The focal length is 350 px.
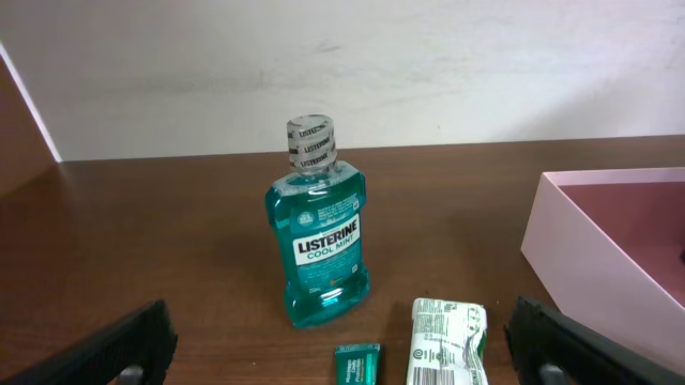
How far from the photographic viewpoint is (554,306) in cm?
30.1

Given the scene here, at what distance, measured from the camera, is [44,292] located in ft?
1.149

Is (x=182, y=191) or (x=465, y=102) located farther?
(x=465, y=102)

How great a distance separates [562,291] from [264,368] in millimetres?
250

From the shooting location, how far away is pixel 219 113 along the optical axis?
0.594 m

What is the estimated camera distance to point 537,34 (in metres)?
0.526

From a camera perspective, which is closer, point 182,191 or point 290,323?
point 290,323

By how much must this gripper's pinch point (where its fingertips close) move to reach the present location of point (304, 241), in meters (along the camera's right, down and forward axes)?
(-0.027, 0.000, 0.153)

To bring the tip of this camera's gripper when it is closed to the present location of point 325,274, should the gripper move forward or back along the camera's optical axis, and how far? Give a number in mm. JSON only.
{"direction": "forward", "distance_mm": 176}

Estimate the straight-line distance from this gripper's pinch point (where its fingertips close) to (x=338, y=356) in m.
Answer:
0.190

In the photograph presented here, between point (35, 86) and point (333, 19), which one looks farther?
point (35, 86)

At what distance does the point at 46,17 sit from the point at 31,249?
1.181ft

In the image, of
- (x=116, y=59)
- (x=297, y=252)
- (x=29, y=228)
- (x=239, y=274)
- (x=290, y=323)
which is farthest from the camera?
(x=116, y=59)

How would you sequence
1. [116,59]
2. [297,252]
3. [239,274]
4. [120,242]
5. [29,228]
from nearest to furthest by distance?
[297,252], [239,274], [120,242], [29,228], [116,59]

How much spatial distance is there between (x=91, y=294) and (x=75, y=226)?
16.1cm

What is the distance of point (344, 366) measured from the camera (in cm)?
25.2

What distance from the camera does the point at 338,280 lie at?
0.281 metres

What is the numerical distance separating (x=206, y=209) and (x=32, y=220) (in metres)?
0.238

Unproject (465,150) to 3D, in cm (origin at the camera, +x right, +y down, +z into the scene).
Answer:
(20.7, -7.3, 59.2)

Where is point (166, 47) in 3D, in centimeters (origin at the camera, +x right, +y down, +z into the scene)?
(-27.8, -22.9, 54.1)

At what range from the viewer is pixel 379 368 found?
26.0 cm

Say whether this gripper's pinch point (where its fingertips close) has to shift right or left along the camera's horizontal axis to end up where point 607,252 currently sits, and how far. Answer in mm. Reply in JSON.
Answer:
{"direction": "right", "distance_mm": 181}

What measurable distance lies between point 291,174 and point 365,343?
0.149 m

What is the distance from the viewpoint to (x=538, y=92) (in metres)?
0.571

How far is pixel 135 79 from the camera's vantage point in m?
0.566

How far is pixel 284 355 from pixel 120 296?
7.32 inches

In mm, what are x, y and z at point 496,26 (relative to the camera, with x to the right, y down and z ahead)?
(231, -253, 522)
